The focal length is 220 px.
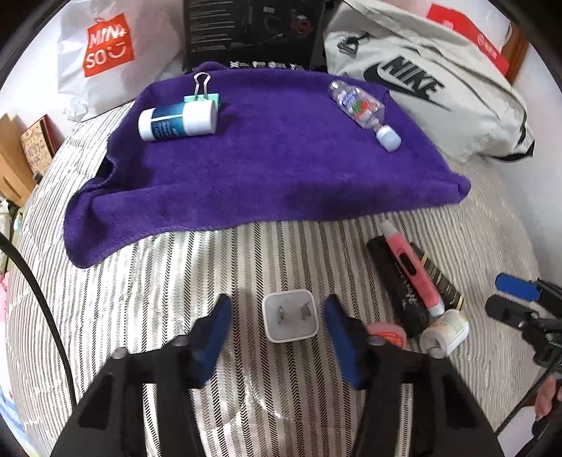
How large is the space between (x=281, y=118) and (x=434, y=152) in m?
0.176

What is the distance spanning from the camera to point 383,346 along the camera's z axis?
72mm

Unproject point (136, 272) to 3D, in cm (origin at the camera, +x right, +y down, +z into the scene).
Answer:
(-10.1, 2.0, 12.9)

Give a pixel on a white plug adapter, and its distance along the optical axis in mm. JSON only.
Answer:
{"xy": [291, 319], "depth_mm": 125}

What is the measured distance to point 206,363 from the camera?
0.232 feet

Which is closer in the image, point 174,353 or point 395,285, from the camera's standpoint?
point 174,353

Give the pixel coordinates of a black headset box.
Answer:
[249,31]

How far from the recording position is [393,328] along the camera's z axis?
0.113 meters

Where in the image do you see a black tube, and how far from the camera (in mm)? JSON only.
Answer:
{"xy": [397, 287], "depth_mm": 132}

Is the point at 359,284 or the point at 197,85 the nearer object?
the point at 359,284

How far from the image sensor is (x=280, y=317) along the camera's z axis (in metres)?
0.125

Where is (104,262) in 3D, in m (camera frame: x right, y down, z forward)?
(-0.135, 0.015, 0.128)

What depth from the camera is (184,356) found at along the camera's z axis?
0.227 ft

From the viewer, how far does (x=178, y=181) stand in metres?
0.160

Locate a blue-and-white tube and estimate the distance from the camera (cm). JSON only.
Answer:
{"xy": [177, 120], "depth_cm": 15.7}

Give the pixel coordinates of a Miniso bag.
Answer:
[105,49]

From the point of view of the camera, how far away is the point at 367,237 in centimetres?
15.9

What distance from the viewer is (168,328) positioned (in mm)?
116

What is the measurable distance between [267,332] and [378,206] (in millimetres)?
124

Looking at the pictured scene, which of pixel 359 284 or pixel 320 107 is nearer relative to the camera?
pixel 359 284

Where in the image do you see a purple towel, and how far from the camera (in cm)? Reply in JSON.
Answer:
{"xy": [266, 168], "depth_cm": 17.2}

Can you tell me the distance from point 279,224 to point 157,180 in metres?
0.113

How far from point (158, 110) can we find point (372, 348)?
241 millimetres
